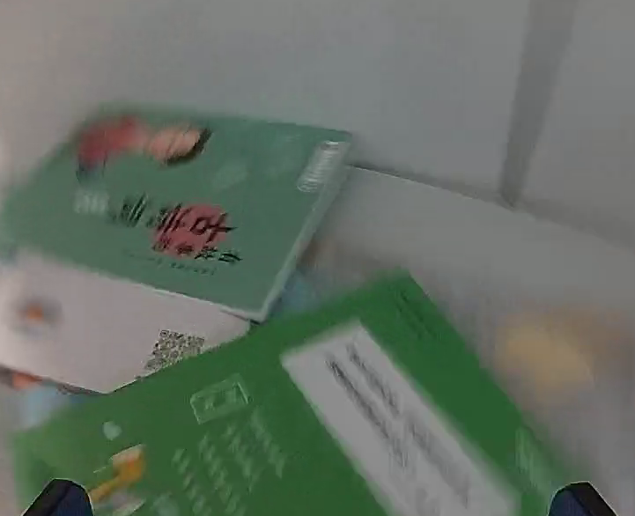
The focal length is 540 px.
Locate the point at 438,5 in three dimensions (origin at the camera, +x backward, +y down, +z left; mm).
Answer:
(-268, -138, -65)

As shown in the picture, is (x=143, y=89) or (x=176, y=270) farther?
(x=143, y=89)

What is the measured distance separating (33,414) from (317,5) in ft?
0.886

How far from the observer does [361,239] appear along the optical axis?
32.1 cm

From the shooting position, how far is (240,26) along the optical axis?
0.320 m

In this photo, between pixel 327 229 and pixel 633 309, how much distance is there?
19.3 centimetres

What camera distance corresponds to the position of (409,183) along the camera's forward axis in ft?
1.180

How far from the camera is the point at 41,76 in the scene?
1.305 feet

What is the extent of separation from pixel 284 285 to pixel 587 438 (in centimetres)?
17.4

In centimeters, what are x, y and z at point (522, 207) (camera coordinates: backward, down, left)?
(-33.6, -3.5, -13.3)

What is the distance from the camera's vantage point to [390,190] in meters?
0.356

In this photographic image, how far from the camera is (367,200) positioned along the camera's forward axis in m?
0.346

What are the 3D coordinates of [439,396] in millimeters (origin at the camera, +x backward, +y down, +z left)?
(-239, 63, -57)

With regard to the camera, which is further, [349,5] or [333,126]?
[333,126]

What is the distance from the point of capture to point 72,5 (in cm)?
34.1

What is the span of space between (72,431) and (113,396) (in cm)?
2.6

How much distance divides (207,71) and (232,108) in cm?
3.2

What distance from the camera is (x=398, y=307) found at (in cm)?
27.5

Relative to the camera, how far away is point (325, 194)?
0.336 meters

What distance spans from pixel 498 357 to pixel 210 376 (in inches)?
5.65

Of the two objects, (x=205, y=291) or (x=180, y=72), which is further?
(x=180, y=72)
